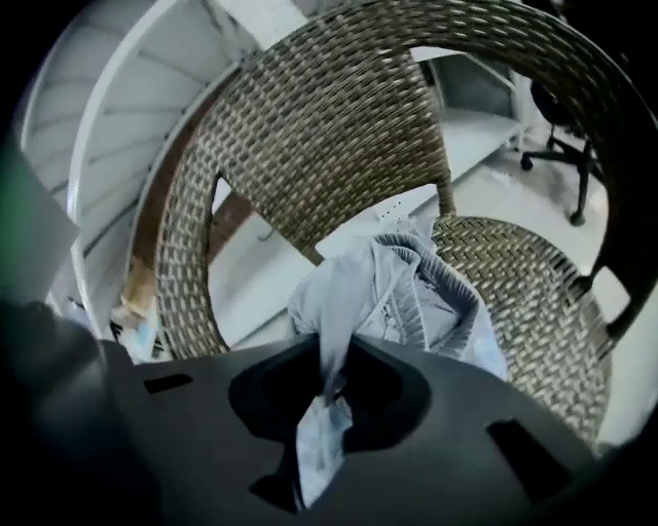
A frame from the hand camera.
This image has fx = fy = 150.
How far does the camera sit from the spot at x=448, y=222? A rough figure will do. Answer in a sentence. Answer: Measured from the camera, the spot at x=448, y=222 is 20 cm away.
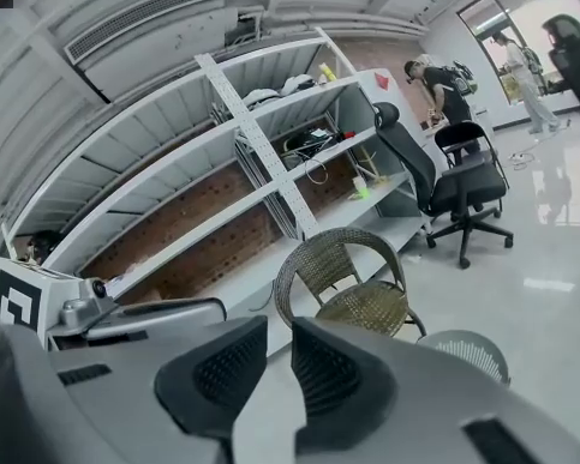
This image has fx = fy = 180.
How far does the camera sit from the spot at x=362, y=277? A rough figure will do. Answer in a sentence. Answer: Measured from the camera, the spot at x=362, y=277 is 125 cm away.
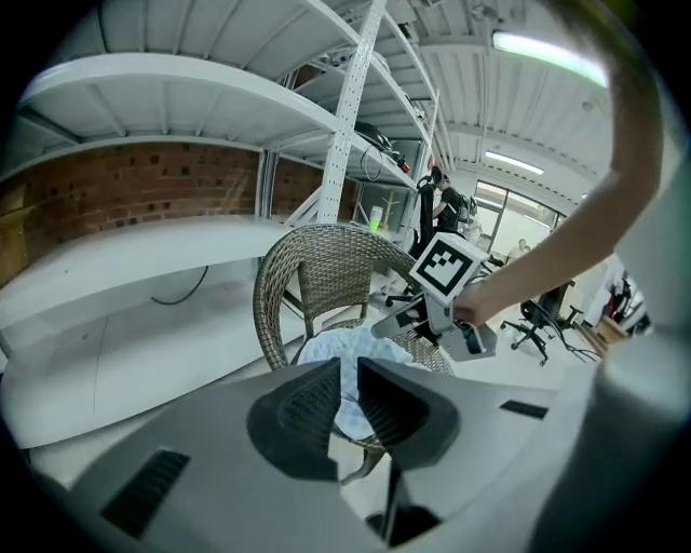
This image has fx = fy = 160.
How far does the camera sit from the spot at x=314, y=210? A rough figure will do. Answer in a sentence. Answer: Measured from the camera, the spot at x=314, y=210 is 60 cm away.
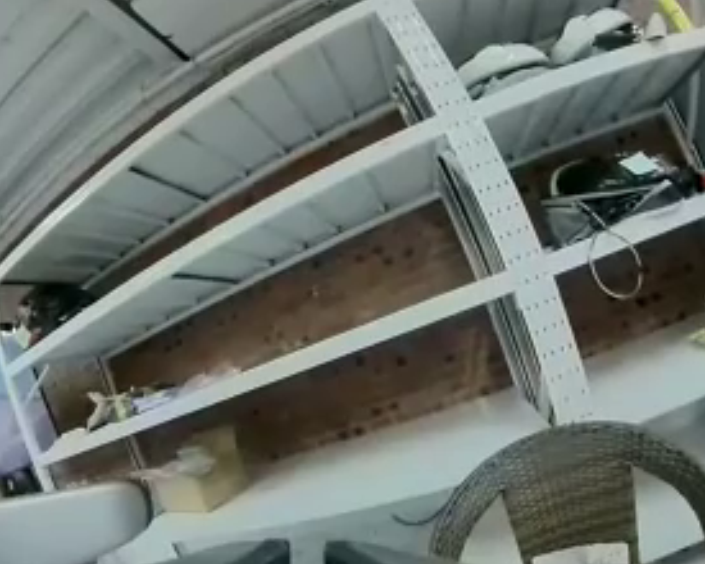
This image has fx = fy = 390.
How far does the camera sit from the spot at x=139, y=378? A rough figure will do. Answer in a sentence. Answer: Measured from the camera, the spot at x=139, y=378 is 186 cm away.
